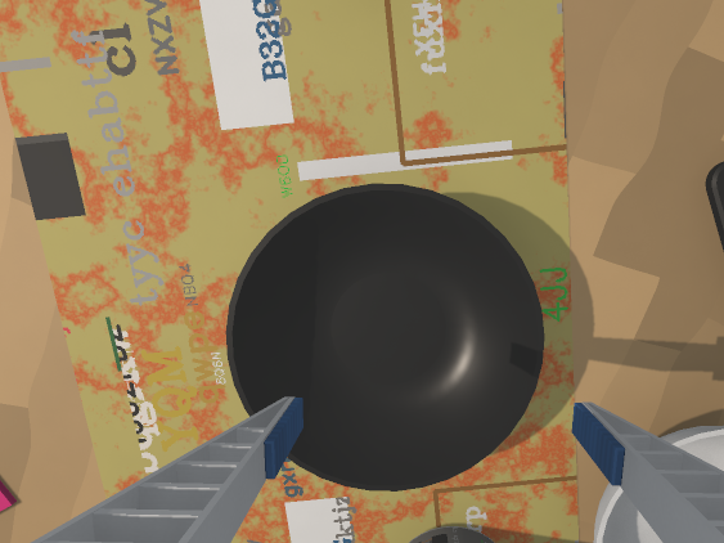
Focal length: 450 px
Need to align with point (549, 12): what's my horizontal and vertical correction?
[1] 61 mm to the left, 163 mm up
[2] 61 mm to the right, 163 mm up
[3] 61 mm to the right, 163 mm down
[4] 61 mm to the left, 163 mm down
[2]
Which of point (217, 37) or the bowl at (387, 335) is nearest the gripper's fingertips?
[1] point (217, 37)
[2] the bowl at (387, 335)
[2]
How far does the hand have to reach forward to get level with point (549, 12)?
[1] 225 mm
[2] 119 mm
[2]
